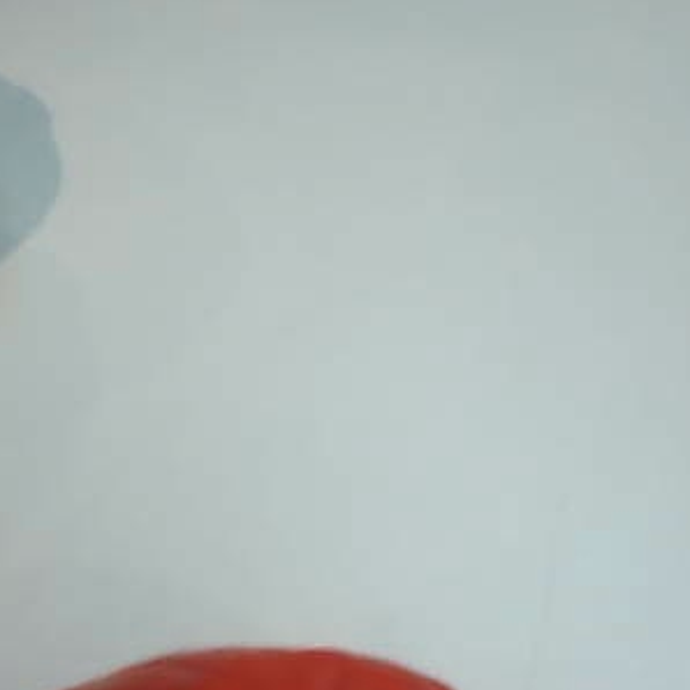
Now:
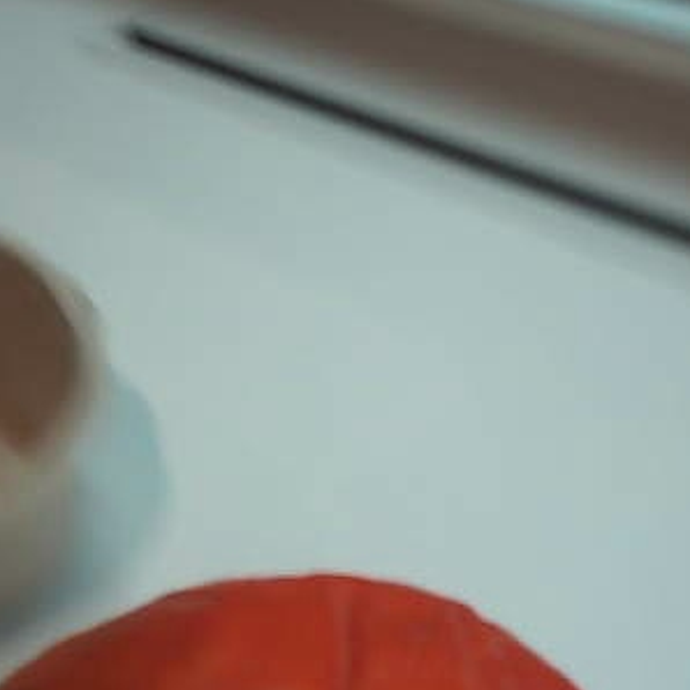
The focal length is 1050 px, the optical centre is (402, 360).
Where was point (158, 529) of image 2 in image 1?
[53, 217]
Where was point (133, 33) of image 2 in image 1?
out of view
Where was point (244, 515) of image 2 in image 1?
[145, 198]
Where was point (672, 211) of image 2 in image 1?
out of view
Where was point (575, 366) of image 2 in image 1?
[508, 40]
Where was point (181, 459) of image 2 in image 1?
[79, 153]
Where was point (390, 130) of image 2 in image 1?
out of view
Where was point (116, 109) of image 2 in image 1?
out of view
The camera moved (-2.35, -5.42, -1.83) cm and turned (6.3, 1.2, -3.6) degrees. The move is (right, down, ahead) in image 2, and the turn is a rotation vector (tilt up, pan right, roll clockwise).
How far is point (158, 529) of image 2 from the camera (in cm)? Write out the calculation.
Match in image 1: (53, 217)
Lens distortion: small
With the camera's turn undone = (53, 217) rotated by (-6.3, -1.2, 3.6) degrees = (38, 310)
Shift in y = 310 − 529 = -219 px
Pixels from centre = 310 − 360 = -50 px
Depth = (focal length × move down − pixels from centre × move ahead) ÷ shift = (1050 × (-5.42) − (-50) × (-1.83)) ÷ (-219) = (-5691 − 91.5) ÷ (-219) = -5782.5 ÷ (-219) = 26.4 cm
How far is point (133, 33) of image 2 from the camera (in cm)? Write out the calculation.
Match in image 1: out of view, so can't triangulate
Depth ≈ 48.6 cm
